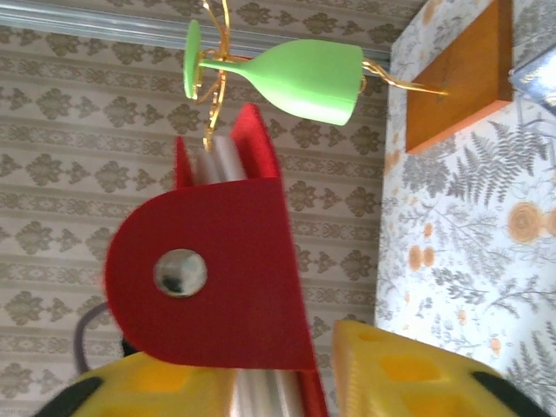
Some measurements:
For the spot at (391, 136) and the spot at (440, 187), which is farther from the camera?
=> the spot at (391, 136)
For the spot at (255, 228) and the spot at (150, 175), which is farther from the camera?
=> the spot at (150, 175)
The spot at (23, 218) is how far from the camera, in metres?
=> roughly 0.687m
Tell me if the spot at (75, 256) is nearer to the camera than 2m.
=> yep
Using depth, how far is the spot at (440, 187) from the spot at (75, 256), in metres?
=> roughly 0.693m
